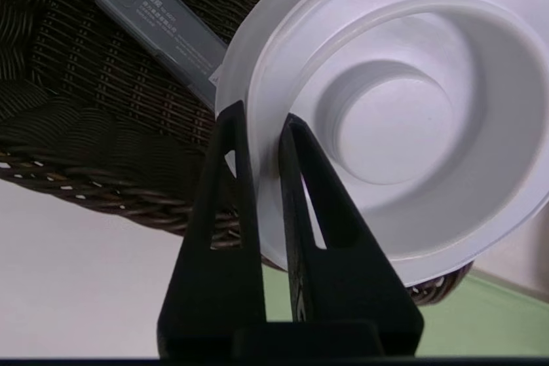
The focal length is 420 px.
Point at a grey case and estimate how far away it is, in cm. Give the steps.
Location: (160, 35)
Endpoints: (142, 45), (183, 2)
Size in the image = sqrt((183 - 142)**2 + (45 - 2)**2) = 59 px
Actual size ~ 3.7 cm
Distance from the camera = focal length * actual size / size in the image = 420 * 3.7 / 59 = 26.3 cm
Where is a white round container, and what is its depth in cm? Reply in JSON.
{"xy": [422, 110], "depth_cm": 15.3}
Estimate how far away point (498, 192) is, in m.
0.160
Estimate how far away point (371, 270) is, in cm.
8.8
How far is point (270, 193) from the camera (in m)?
0.148
